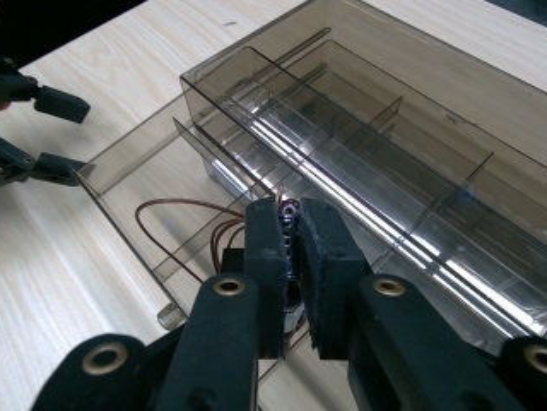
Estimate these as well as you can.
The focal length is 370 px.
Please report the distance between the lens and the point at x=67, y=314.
0.254 meters

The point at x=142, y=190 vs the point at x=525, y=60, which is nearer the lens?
the point at x=142, y=190

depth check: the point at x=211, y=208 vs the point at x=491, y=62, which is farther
the point at x=491, y=62

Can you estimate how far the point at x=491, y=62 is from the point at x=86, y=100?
0.396 meters

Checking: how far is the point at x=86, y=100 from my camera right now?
0.360 meters

